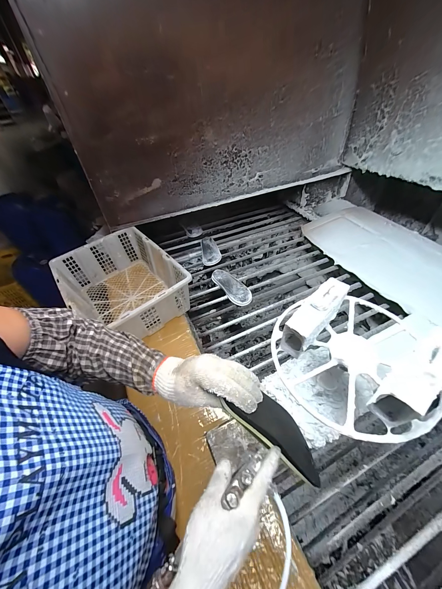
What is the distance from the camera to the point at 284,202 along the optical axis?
1421 mm

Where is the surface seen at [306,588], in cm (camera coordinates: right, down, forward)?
(14.7, 50.8, 38.3)

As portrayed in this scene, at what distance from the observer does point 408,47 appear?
31.82 inches

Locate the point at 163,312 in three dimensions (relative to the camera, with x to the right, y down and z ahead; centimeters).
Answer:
(-20.2, 6.4, 77.5)

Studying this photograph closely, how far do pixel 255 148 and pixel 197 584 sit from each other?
1.246 m

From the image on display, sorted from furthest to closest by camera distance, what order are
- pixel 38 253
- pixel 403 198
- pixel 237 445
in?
pixel 38 253
pixel 403 198
pixel 237 445

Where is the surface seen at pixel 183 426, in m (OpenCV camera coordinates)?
(-0.096, 0.339, 0.569)

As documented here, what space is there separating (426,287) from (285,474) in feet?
2.888

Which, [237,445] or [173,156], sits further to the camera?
[173,156]

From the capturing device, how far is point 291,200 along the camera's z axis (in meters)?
1.382

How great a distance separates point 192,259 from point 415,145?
109.7 centimetres

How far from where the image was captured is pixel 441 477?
77.0 cm

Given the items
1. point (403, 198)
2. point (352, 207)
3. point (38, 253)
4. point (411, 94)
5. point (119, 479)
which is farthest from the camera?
point (38, 253)

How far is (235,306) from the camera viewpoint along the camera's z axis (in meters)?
0.888

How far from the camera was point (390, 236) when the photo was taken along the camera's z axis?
1.060 metres

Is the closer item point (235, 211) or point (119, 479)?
point (119, 479)

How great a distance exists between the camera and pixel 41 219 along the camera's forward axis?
5.468 ft

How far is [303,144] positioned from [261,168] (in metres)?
0.226

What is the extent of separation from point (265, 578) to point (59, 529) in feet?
1.385

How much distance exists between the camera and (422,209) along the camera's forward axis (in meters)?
1.383

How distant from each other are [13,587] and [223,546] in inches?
7.48

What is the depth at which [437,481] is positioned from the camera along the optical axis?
2.508 feet

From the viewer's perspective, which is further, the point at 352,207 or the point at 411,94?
the point at 352,207
